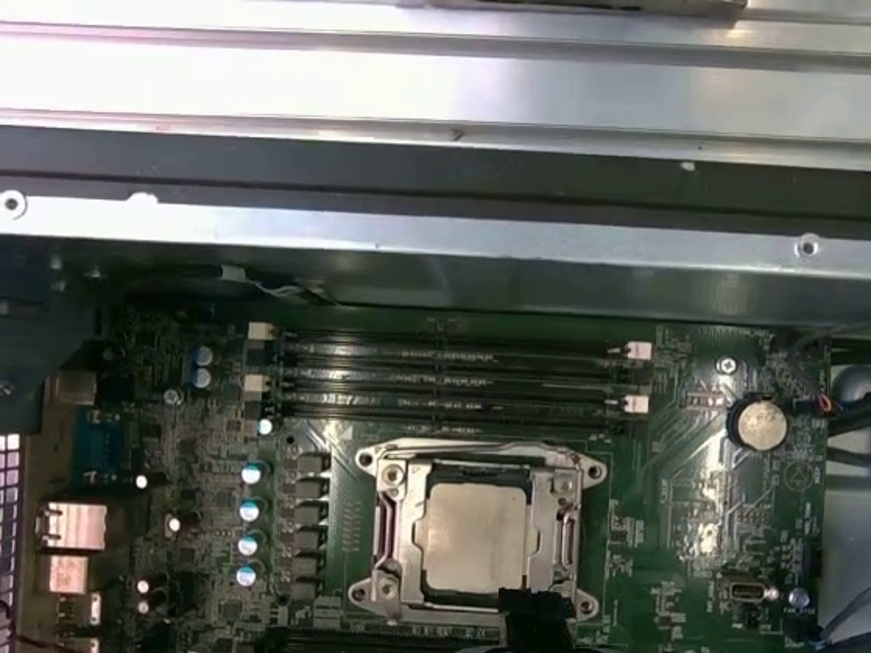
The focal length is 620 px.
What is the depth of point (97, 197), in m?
0.11
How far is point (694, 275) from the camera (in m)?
0.11
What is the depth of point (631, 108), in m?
0.29
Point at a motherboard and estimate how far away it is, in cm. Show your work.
Pixel: (306, 497)
Opposite edges: (39, 520), (820, 537)
Size in pixels = √((820 − 39)² + (537 − 520)²) = 781 px
True size ≈ 30.9 cm
Depth = focal length × true size / size in pixels = 620 × 30.9 / 781 = 24.5 cm
